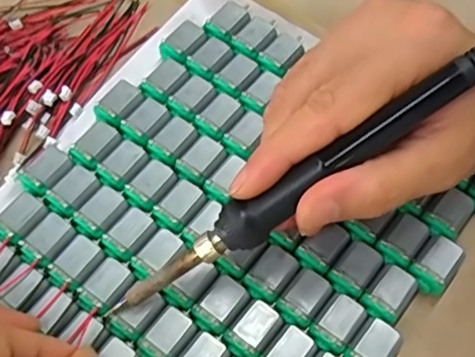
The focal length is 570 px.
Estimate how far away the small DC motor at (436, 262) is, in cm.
28.0
